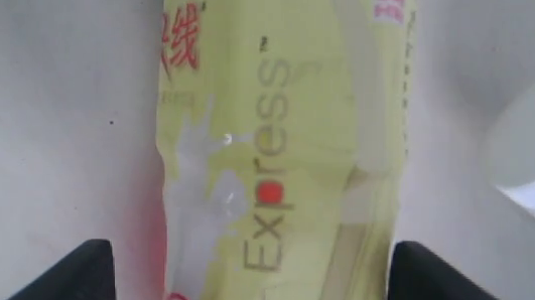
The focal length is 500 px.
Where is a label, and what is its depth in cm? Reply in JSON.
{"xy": [277, 169], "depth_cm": 10.0}
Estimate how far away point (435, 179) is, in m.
0.168
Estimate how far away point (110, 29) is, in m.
0.155
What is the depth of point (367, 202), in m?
0.105
